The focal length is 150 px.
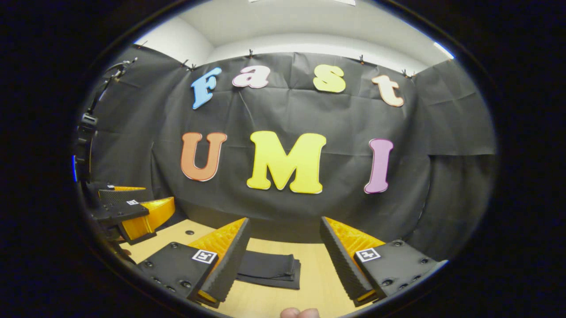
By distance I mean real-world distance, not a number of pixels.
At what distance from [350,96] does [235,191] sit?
0.888 metres

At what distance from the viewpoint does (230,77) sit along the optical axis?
2.513 ft

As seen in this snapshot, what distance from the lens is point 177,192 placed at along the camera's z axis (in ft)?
2.297

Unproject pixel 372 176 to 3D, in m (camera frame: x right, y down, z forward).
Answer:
(0.449, 0.080, 0.632)

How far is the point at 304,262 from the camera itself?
1.652 feet

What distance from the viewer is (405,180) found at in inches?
24.33

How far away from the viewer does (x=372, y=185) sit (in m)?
0.627

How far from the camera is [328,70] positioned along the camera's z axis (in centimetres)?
73.7

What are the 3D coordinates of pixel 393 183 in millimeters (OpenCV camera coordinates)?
(612, 132, 624)

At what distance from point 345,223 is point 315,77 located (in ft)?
3.196

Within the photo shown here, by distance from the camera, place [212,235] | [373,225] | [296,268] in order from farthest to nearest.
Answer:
[373,225] → [296,268] → [212,235]

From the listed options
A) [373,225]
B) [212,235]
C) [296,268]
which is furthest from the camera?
[373,225]

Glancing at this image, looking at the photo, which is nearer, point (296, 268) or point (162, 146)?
point (296, 268)

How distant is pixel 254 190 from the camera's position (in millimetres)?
684

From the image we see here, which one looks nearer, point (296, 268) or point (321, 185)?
point (296, 268)

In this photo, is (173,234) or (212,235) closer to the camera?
(212,235)

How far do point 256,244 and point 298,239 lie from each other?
226 mm

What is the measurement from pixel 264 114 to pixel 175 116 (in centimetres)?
63.5

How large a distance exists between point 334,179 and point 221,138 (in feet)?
2.118

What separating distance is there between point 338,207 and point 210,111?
945mm

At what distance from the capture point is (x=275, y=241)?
679mm

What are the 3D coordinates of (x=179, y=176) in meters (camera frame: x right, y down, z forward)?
(-0.641, 0.093, 0.708)

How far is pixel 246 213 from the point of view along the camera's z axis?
0.677 metres
